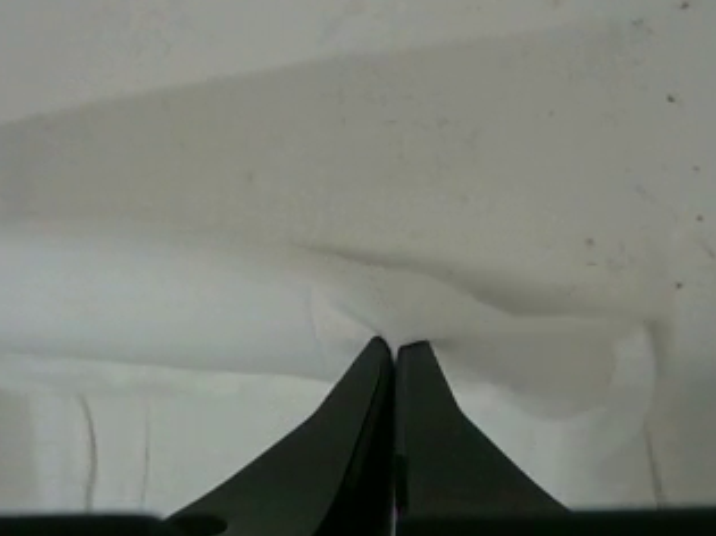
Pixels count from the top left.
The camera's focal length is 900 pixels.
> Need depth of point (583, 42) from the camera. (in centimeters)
23.2
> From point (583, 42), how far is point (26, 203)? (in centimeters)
30.1
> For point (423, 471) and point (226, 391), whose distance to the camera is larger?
point (226, 391)
